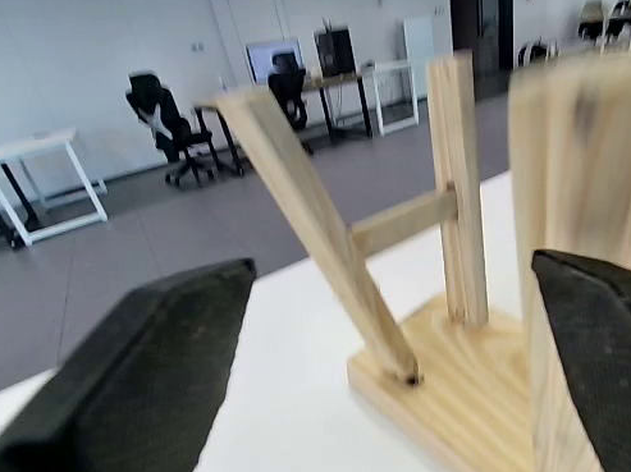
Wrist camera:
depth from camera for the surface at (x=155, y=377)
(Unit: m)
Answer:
I'd estimate 0.064 metres.
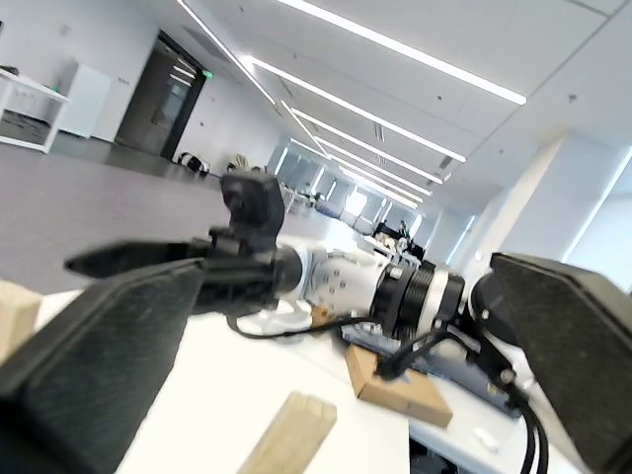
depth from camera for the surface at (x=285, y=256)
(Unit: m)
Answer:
I'd estimate 0.236 metres.
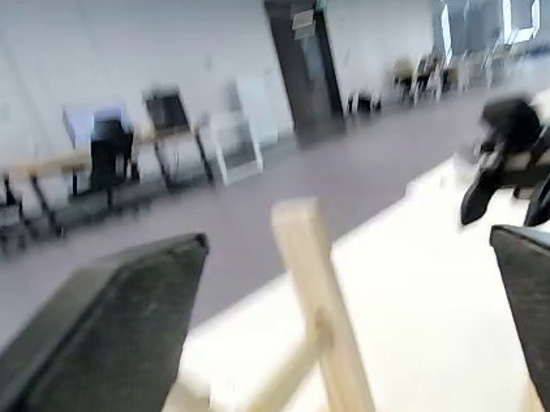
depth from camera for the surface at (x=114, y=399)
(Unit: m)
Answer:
I'd estimate 0.065 metres.
